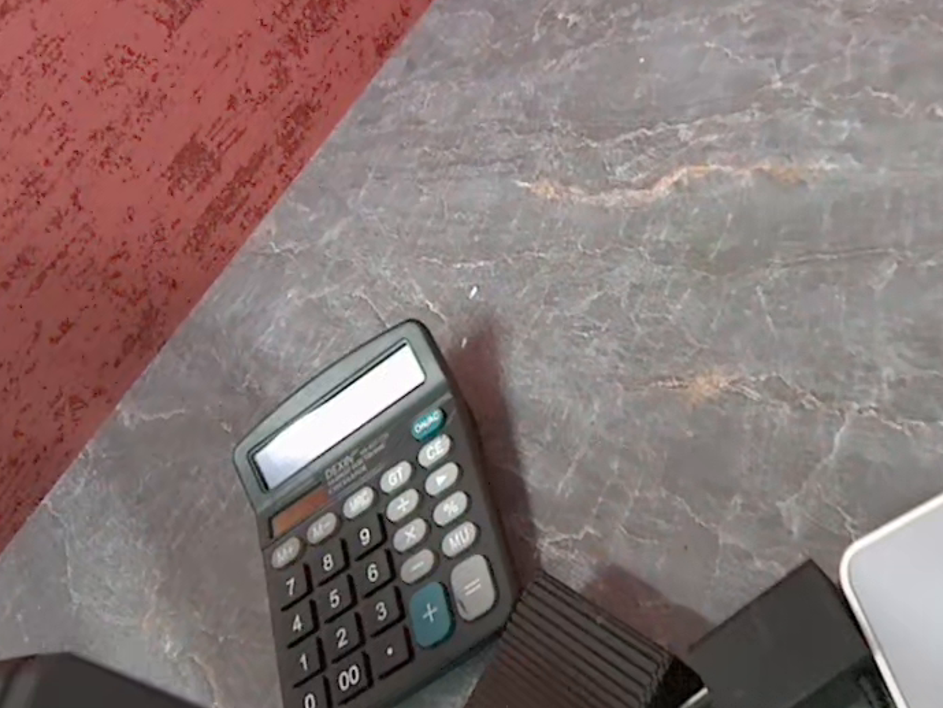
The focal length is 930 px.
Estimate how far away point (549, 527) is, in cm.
38.3
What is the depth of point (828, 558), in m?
0.313
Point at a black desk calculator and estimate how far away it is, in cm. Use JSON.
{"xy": [360, 467], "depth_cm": 42.0}
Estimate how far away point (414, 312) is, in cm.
50.2
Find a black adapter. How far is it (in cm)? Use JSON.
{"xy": [780, 662], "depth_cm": 27.8}
